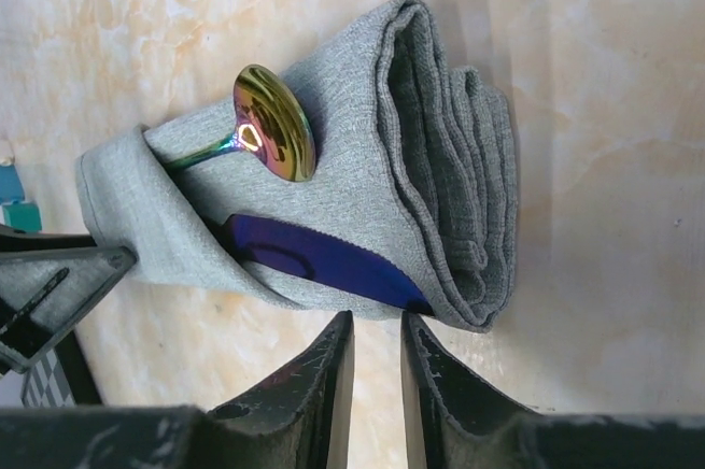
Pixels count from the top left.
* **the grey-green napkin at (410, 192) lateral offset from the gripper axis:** right: 1.0cm
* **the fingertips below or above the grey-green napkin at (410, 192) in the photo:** below
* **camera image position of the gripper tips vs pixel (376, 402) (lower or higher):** higher
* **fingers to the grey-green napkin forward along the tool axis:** 1.3cm
